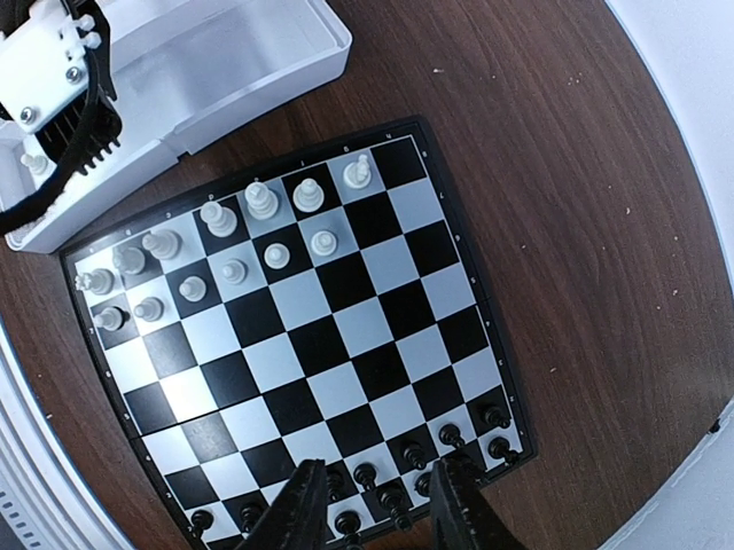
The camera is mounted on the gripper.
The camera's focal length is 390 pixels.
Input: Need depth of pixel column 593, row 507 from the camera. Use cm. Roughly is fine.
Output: 31 cm
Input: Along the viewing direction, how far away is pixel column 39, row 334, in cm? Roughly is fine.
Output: 22 cm
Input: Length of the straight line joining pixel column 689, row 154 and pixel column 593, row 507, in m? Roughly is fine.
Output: 0.43 m
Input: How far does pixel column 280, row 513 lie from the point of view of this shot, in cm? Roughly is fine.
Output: 7 cm
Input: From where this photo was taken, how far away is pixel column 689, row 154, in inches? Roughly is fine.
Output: 14 in
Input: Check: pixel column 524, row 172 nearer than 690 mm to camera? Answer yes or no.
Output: Yes
